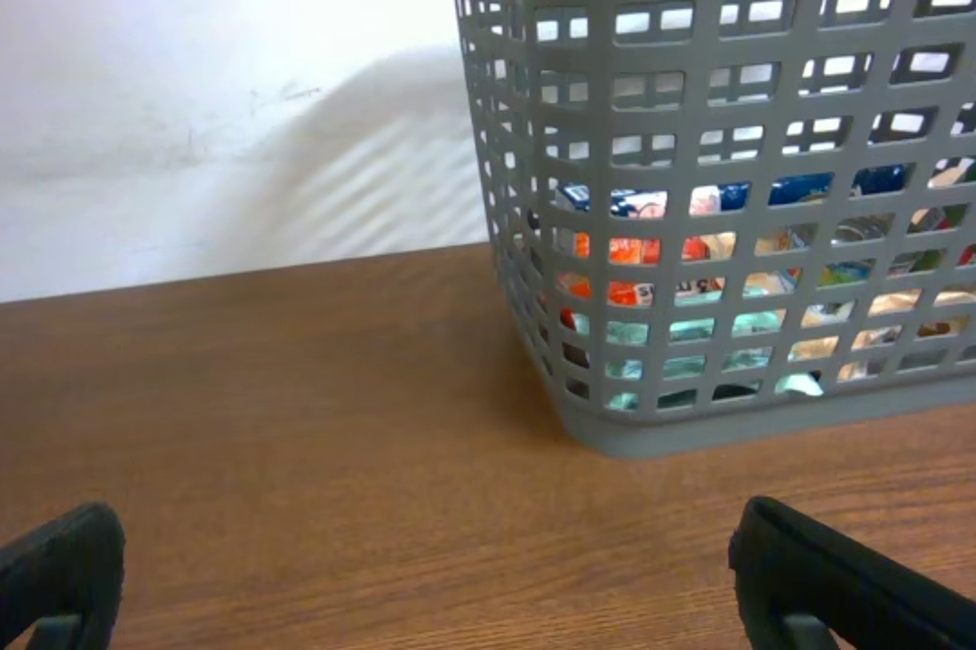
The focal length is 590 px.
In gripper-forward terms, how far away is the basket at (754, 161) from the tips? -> Around 17 centimeters to go.
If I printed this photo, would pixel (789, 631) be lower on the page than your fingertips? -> Yes.
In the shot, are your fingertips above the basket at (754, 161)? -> No.
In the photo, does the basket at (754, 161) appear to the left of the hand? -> no
